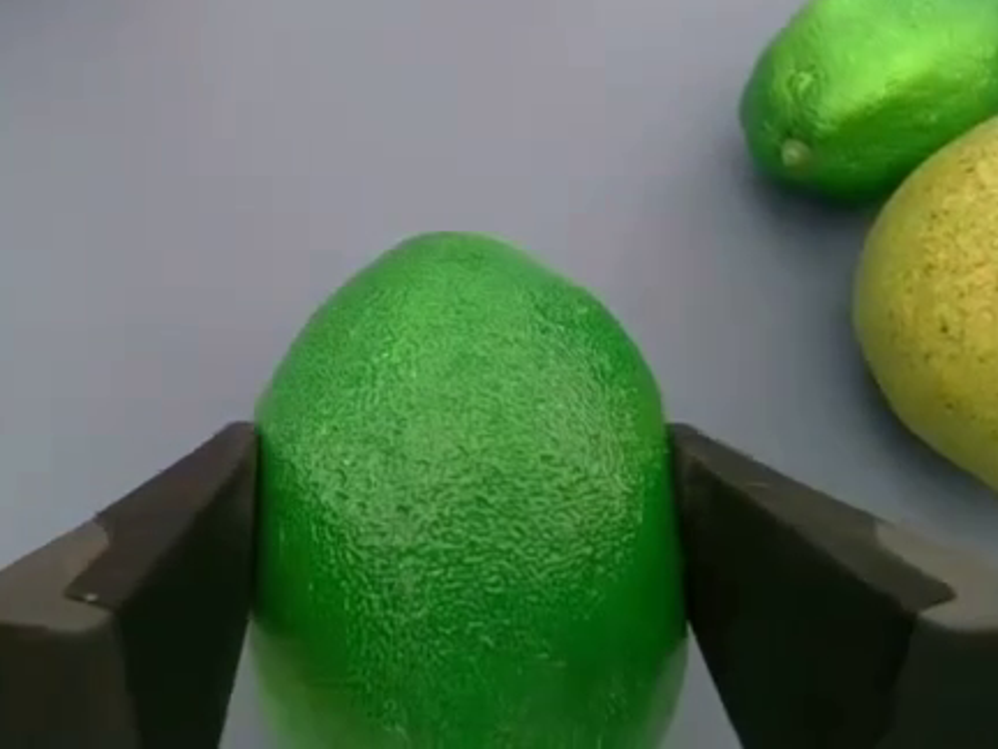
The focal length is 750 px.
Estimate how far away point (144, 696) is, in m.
0.067
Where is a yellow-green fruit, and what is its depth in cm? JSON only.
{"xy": [992, 260], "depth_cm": 12.1}
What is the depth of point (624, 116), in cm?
19.5
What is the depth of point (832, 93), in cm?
15.4
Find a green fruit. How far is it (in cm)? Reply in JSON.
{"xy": [472, 625], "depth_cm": 8.1}
